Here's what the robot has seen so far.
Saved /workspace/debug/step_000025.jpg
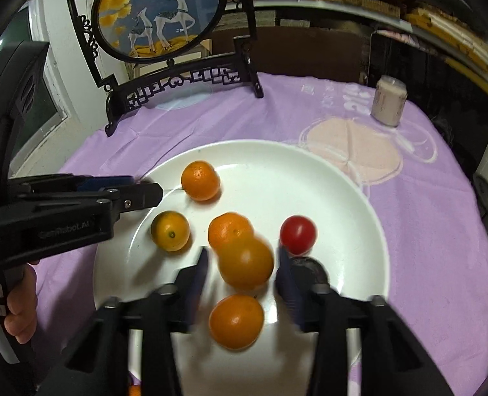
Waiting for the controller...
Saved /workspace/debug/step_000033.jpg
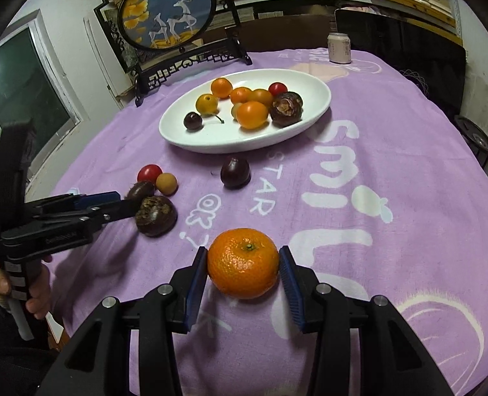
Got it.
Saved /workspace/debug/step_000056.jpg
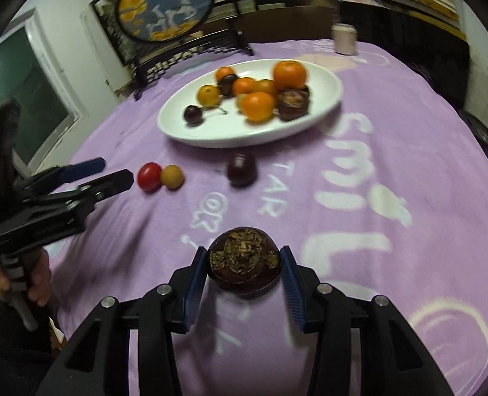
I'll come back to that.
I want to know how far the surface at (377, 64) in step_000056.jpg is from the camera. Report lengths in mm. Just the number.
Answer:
291
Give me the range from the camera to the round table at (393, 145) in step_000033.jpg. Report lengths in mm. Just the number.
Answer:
178
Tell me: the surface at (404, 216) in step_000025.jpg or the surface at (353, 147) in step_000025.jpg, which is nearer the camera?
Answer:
surface at (404, 216) in step_000025.jpg
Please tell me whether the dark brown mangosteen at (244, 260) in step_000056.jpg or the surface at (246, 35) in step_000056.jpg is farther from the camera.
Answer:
surface at (246, 35) in step_000056.jpg
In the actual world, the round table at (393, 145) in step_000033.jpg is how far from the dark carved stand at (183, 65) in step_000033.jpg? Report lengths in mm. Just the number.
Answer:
638
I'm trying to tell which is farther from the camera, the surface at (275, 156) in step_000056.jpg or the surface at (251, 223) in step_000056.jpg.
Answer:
surface at (275, 156) in step_000056.jpg
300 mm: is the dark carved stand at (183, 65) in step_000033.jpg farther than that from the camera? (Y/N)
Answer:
Y.
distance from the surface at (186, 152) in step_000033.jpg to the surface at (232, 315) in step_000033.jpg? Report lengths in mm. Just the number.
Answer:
211
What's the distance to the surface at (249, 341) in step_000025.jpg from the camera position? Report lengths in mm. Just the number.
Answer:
104
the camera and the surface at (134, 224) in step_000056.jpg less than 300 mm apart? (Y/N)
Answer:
Y.
